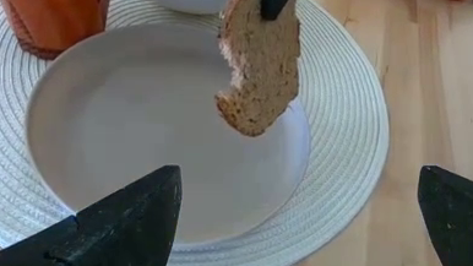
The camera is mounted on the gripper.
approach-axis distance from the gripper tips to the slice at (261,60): 12 cm
